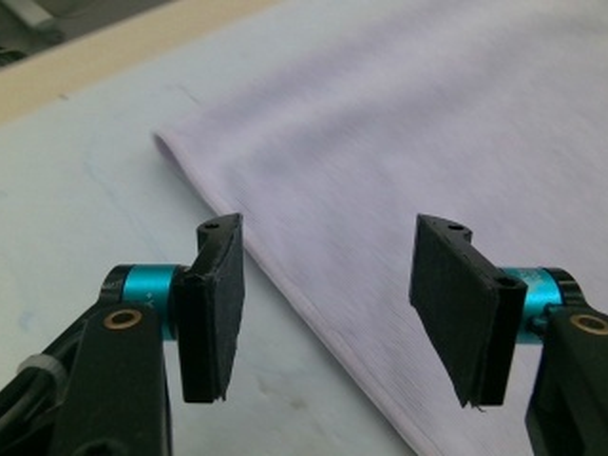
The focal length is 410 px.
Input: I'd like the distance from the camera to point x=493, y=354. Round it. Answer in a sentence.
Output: From the viewpoint of this photo, point x=493, y=354 is 7 cm away.
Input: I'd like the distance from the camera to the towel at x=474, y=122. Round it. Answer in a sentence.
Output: From the viewpoint of this photo, the towel at x=474, y=122 is 24 cm away.
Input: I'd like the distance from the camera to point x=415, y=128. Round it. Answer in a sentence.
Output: From the viewpoint of this photo, point x=415, y=128 is 23 cm away.
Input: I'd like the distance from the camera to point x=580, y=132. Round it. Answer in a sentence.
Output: From the viewpoint of this photo, point x=580, y=132 is 24 cm away.
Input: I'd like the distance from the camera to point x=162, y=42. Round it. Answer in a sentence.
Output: From the viewpoint of this photo, point x=162, y=42 is 26 cm away.
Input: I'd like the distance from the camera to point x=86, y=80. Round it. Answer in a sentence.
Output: From the viewpoint of this photo, point x=86, y=80 is 24 cm away.
